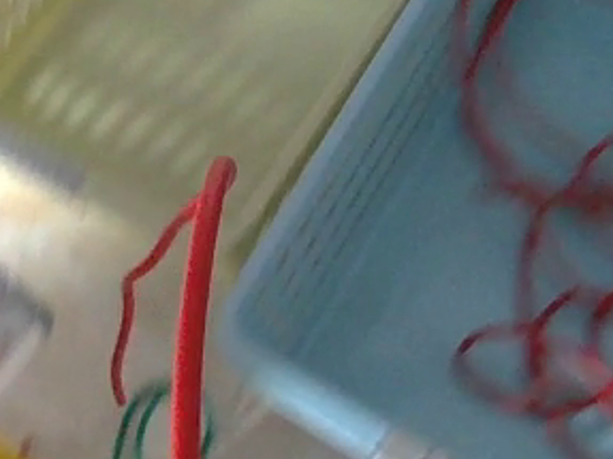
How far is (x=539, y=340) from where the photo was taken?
337 millimetres

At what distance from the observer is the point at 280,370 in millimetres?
260

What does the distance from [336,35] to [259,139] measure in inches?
2.64

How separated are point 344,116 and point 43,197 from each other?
6.84 inches

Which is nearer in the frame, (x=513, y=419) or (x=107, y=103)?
(x=513, y=419)

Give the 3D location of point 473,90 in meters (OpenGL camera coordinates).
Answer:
(0.072, 0.061, -0.386)

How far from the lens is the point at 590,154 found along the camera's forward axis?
1.199 feet

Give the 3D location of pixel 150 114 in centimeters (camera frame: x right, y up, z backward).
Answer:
(-7.7, 5.7, -40.7)

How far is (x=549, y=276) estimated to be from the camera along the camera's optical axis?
349 mm

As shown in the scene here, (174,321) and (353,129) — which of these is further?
(174,321)

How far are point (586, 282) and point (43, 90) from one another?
10.62 inches

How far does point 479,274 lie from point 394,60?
97mm

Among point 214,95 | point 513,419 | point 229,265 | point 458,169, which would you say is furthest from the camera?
point 214,95

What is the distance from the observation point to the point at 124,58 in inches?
16.67

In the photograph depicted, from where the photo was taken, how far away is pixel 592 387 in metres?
0.329

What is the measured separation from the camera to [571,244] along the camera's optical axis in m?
0.354

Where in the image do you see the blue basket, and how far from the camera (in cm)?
(340,248), 34.3 cm

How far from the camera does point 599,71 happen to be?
38.8 cm
